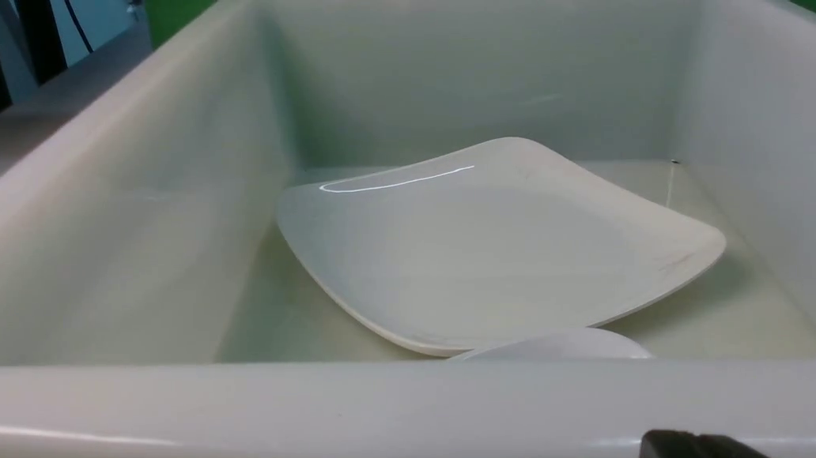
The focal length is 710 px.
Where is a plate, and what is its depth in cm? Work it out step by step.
Pixel: (496, 244)
Opposite edges: (316, 281), (663, 207)
Size in the image = sqrt((663 - 316)^2 + (281 - 207)^2) = 355 px
Actual size ≈ 24.0 cm
Depth = focal length * actual size / size in the image = 710 * 24.0 / 355 = 48.0 cm
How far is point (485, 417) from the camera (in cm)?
14.6
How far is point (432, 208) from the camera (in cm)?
53.8
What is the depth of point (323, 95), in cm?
58.9
